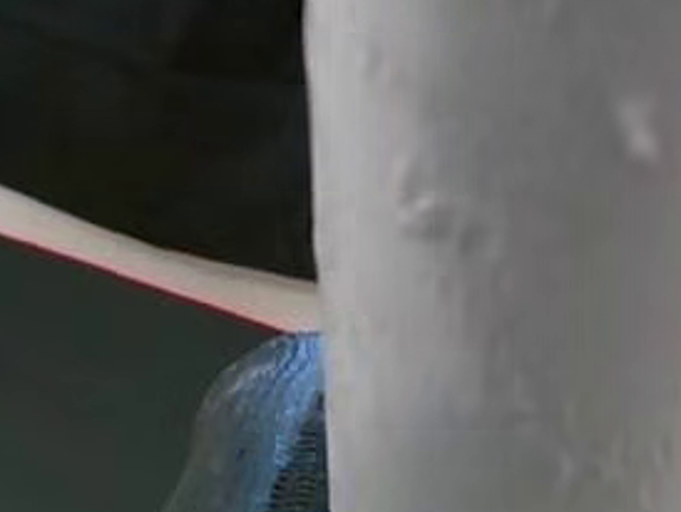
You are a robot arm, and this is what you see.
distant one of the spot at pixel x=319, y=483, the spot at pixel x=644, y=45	spot at pixel x=319, y=483
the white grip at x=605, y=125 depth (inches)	2
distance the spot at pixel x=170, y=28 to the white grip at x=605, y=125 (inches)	32
